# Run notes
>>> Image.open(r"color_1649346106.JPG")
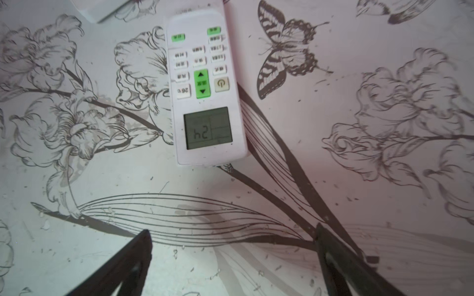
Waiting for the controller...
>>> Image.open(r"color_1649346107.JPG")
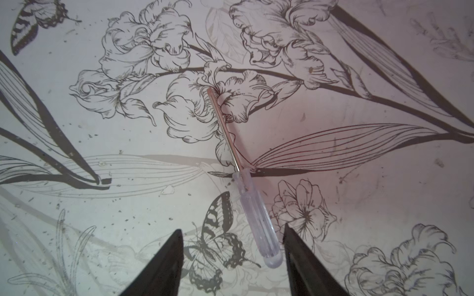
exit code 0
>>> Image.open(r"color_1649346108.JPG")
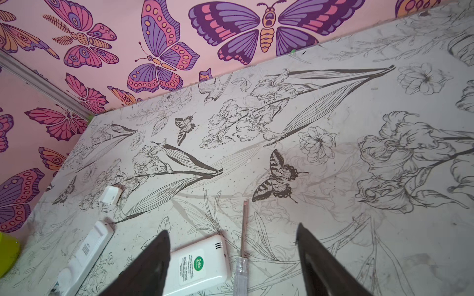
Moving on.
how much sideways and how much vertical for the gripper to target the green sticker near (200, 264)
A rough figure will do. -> 0.04 metres left; 0.16 metres down
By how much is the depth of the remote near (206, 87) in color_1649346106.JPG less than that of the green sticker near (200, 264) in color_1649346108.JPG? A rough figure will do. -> 0.10 metres
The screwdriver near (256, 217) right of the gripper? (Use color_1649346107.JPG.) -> Yes
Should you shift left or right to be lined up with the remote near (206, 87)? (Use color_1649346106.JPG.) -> Left
